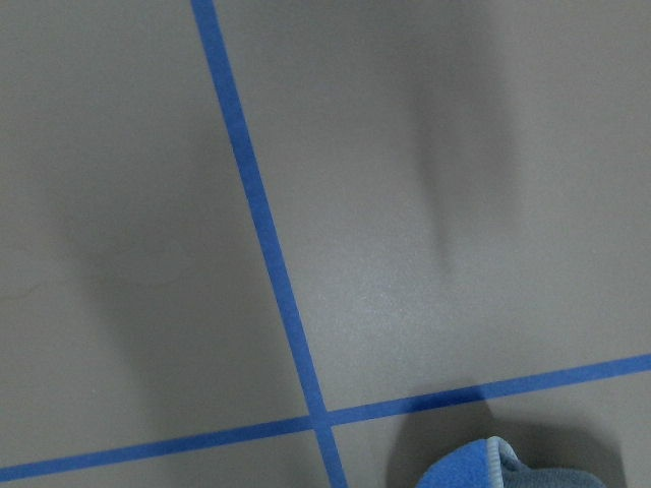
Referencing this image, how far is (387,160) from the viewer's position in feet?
0.758

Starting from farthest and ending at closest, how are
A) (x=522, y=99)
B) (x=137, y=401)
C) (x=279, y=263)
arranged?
1. (x=137, y=401)
2. (x=279, y=263)
3. (x=522, y=99)

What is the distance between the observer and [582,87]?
0.218 meters

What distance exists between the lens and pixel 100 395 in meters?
0.277

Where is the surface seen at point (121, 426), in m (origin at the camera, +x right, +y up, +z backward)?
(-0.123, -0.110, -0.282)

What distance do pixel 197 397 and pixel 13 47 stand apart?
205 mm

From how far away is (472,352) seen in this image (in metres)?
0.256

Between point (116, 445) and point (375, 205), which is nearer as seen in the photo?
point (375, 205)

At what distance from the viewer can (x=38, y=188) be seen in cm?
24.5

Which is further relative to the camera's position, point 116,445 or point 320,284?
point 116,445

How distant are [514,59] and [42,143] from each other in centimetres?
23.4

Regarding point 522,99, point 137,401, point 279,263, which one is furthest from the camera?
point 137,401

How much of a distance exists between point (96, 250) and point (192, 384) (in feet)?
0.304

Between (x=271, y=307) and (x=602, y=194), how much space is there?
0.177 metres

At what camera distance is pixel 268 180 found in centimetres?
23.7

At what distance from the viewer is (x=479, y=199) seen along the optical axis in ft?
0.768

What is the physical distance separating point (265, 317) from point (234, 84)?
0.399ft

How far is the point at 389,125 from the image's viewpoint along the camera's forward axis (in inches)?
8.92

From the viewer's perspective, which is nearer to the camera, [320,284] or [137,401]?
[320,284]

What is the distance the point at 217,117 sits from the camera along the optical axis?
9.05 inches

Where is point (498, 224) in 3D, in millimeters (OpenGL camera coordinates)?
(87, 9, -237)

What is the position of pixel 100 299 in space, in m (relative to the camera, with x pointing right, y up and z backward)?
(-0.125, -0.031, -0.260)

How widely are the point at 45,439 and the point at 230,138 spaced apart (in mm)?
220
